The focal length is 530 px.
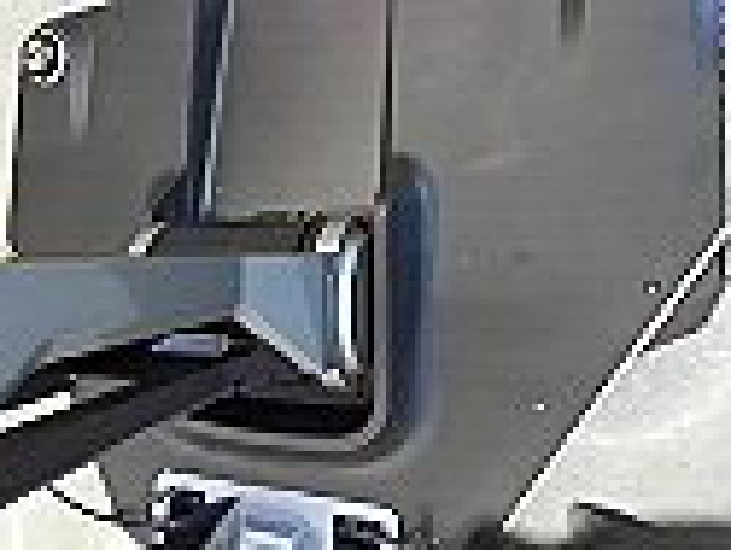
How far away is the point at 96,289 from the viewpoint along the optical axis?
0.175 meters

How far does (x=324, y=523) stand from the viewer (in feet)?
1.317

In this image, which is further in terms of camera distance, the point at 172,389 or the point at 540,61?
the point at 540,61

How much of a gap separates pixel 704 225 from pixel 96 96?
20.92 inches

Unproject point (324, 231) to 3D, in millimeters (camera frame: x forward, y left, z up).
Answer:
(341, 27, 28)

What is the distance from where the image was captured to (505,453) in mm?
368

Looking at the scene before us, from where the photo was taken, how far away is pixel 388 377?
0.372 metres

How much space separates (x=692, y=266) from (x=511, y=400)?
0.145 meters

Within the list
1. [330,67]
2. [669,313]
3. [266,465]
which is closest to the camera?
[669,313]

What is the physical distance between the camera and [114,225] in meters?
0.496

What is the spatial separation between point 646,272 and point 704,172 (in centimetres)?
7.4

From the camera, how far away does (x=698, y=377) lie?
62.1 centimetres

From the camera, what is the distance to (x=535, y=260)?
0.375 m

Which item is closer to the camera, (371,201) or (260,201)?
(371,201)

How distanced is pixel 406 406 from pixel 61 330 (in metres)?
0.264

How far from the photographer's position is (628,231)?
364 millimetres

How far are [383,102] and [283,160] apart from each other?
104 millimetres

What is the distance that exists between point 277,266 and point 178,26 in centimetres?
33.5

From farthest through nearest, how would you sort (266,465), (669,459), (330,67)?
(669,459)
(330,67)
(266,465)

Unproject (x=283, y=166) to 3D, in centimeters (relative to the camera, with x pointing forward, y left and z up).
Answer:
(48.1, 7.5, 9.9)

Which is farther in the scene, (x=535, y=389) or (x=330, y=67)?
(x=330, y=67)

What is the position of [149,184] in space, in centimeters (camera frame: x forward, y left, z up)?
(48.6, 20.3, 8.5)

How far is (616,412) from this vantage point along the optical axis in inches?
25.46
